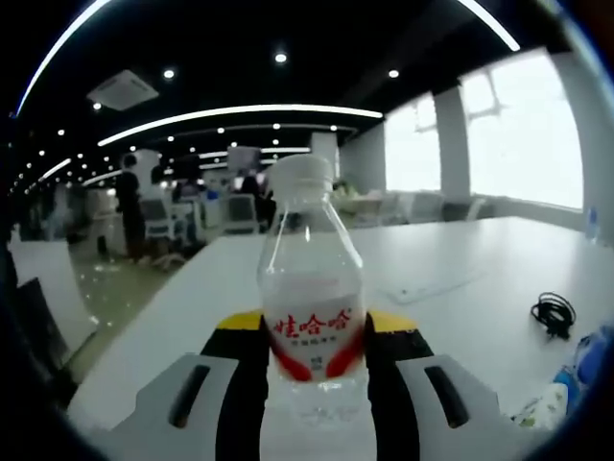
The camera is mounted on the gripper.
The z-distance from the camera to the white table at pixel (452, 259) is 45.8 centimetres.
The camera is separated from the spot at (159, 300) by 28.2 centimetres.
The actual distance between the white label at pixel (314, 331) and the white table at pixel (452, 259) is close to 53.3 centimetres.
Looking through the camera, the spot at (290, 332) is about 8.1 centimetres away.
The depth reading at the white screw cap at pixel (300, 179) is 9.0 centimetres.
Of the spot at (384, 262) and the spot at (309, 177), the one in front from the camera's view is the spot at (309, 177).
